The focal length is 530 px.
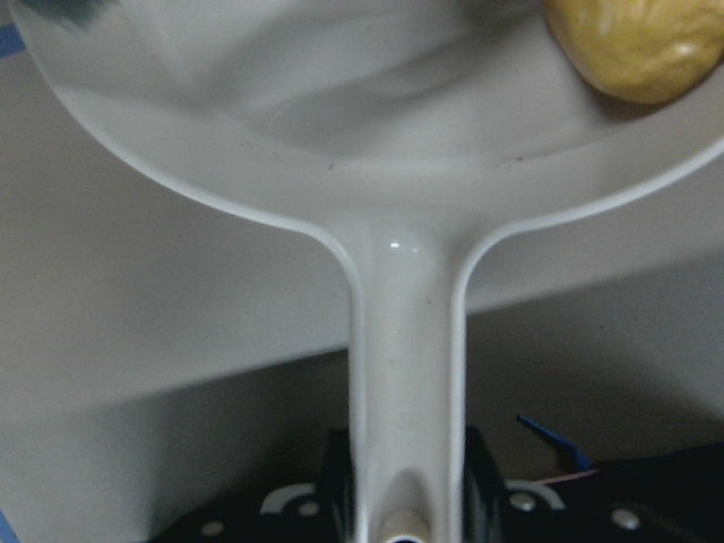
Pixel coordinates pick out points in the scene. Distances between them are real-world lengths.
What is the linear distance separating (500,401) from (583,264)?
0.066 meters

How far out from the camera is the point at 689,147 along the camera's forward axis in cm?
14.9

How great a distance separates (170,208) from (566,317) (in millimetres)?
163

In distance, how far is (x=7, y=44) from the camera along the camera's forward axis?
197 mm

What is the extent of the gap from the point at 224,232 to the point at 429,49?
0.105 meters

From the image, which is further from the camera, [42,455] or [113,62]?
[42,455]

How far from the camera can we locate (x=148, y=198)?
210 mm

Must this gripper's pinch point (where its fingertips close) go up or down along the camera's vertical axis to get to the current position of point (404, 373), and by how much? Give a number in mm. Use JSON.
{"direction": "up", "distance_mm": 31}

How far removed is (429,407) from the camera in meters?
0.141

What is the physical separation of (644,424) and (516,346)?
64mm

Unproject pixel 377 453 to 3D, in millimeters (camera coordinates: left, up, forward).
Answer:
(-4, -48, 139)

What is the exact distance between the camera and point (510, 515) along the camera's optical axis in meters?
0.109

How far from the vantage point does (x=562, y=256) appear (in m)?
0.200

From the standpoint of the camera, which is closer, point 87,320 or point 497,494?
point 497,494

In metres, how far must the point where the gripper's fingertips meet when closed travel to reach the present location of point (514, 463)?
0.090

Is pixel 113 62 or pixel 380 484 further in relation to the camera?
pixel 113 62

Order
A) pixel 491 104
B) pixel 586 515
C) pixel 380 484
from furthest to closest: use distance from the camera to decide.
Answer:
pixel 491 104 → pixel 380 484 → pixel 586 515

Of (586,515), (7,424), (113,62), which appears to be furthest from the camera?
(7,424)

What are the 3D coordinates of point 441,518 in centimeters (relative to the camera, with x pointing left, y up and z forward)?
(-2.1, -6.5, 13.9)

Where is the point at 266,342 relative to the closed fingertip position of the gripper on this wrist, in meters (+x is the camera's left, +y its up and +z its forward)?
(0.054, 0.028, 0.064)

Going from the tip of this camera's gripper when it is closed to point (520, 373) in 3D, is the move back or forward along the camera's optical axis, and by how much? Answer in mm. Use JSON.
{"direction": "forward", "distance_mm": 56}

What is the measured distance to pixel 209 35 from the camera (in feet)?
0.624

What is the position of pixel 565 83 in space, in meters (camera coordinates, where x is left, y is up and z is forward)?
(-0.072, 0.068, 0.187)

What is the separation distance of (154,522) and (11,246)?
0.148 m

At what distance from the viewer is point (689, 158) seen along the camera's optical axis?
0.145m

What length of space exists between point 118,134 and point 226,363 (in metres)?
0.111

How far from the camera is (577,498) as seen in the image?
8.33 inches
